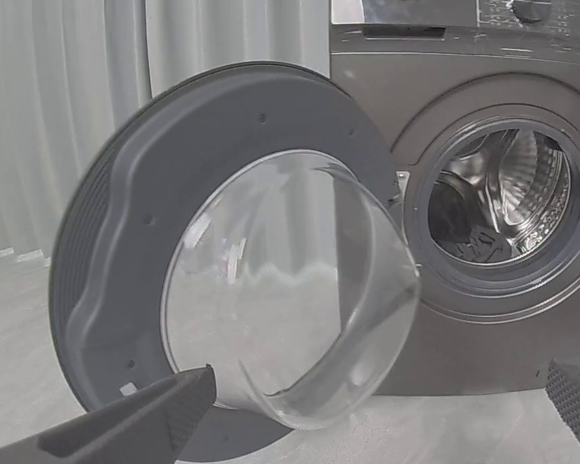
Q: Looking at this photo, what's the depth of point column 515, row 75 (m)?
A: 0.420 m
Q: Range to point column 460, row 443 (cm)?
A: 61.6 cm
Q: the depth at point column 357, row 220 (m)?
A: 0.423 m
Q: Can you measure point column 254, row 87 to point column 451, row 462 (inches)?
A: 29.0 in
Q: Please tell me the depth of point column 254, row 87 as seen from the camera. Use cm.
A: 29.3 cm
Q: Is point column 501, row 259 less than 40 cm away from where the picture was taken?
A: no
